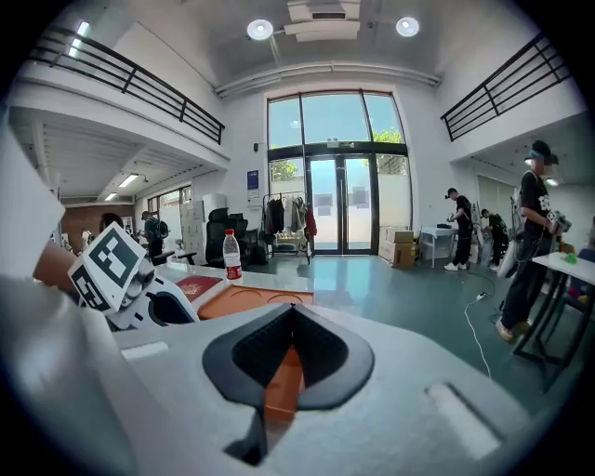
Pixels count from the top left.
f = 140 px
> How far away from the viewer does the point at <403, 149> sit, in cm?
265.1 cm
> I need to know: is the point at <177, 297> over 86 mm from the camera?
Yes
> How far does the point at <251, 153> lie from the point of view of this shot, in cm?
310.4 cm
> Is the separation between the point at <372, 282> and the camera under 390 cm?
Yes
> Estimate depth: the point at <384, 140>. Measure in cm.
274.5 cm
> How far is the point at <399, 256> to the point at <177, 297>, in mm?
3019 mm
